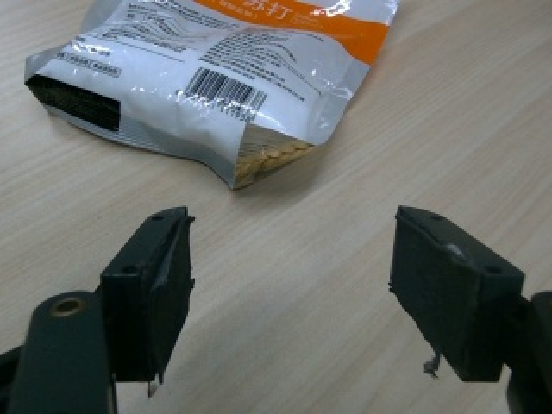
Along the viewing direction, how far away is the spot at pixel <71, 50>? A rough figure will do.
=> 0.16 metres
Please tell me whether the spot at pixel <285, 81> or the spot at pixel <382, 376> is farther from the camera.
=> the spot at pixel <285, 81>
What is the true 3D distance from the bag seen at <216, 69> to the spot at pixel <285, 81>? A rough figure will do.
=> 0.03 metres
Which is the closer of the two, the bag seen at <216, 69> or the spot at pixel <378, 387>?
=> the spot at pixel <378, 387>
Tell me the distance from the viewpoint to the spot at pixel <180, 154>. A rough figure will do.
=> 0.16 metres
